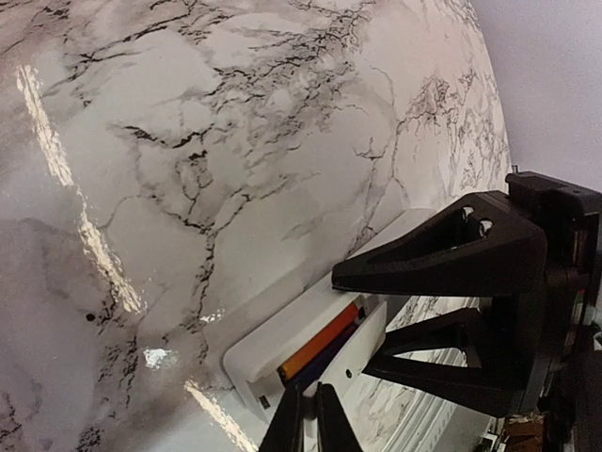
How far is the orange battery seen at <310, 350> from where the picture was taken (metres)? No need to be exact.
About 0.11 meters.
